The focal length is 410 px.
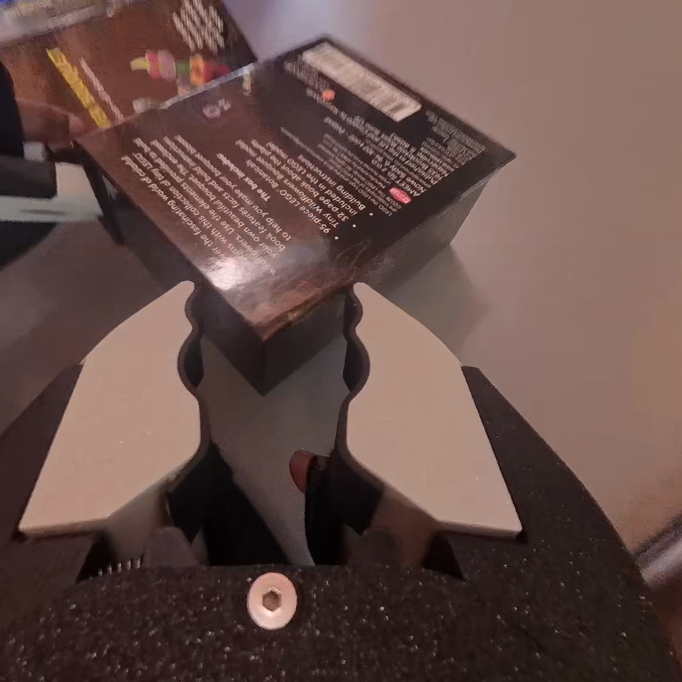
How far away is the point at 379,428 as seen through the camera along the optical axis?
8.1cm

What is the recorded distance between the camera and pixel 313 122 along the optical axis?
0.166 meters

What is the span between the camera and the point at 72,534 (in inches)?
2.26

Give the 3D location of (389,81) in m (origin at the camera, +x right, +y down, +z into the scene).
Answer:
(0.020, -0.119, 0.185)

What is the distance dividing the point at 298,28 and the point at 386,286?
263mm

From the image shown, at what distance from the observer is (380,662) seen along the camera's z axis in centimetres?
4.9

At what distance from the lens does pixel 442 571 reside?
68 mm

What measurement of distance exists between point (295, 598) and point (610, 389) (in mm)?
175

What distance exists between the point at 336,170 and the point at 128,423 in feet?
0.398

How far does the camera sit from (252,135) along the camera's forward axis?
0.158 meters

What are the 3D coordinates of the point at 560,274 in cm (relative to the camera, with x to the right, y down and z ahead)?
(9.8, -3.3, 20.8)

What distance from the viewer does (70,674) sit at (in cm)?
4.2

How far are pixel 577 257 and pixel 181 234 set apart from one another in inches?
7.06

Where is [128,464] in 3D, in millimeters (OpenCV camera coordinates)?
(-37, 21, 67)

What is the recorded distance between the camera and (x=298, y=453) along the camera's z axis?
0.189 metres

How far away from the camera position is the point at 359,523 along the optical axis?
7.9 centimetres
